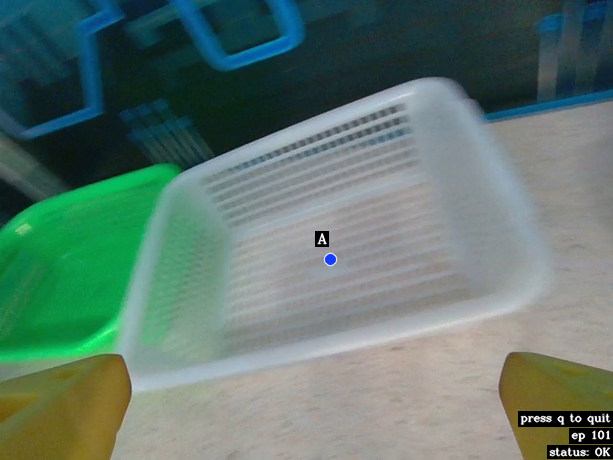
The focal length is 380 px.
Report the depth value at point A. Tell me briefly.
About 419 millimetres.
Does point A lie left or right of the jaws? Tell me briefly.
I'd say right.
